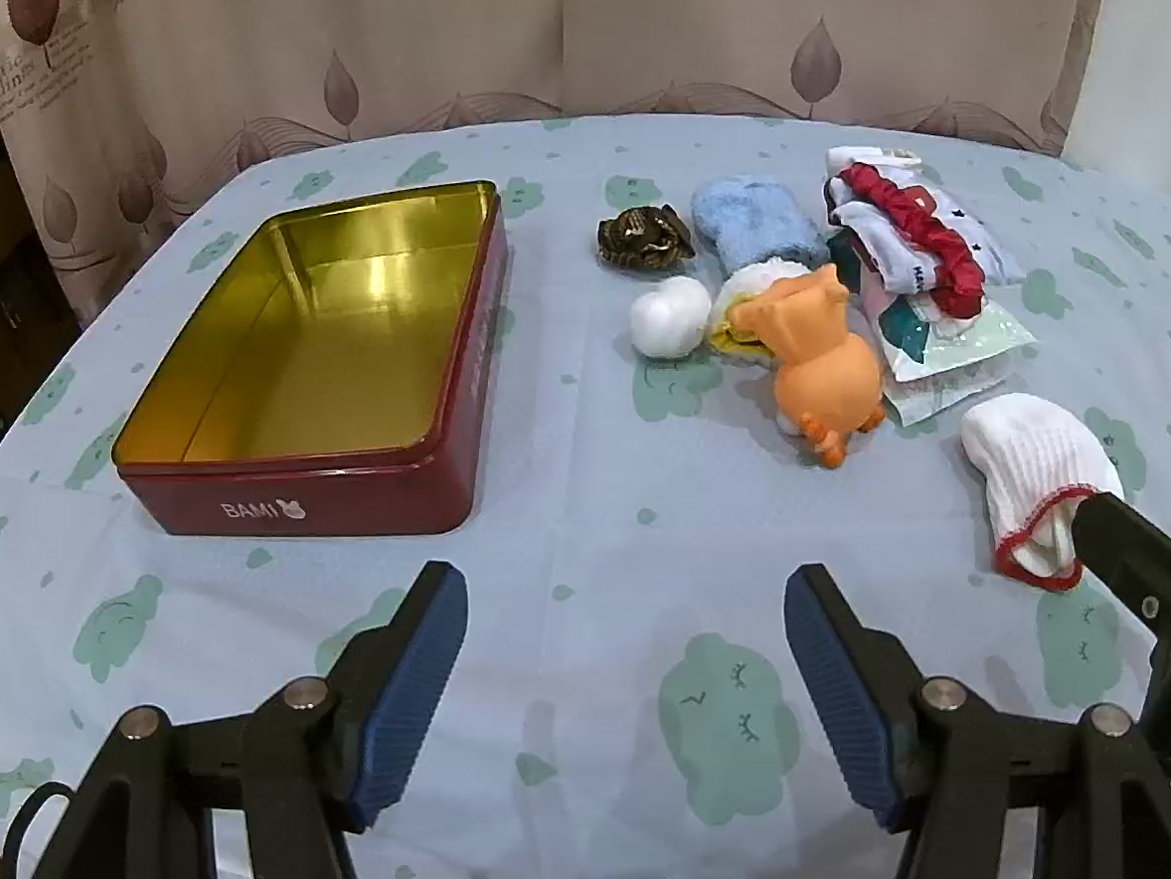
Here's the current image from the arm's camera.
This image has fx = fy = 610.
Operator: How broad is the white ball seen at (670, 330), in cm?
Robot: 4.0
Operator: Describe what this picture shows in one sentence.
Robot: A two-fingered gripper faces a table with a cloud-patterned cloth, on which sit an open, empty red tin and a loose group of small items, including an orange toy, a white ball and some folded fabrics.
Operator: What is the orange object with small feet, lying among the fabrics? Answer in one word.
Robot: Toy
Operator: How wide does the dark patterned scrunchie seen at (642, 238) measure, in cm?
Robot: 6.0
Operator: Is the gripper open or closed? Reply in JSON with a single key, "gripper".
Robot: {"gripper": "open"}
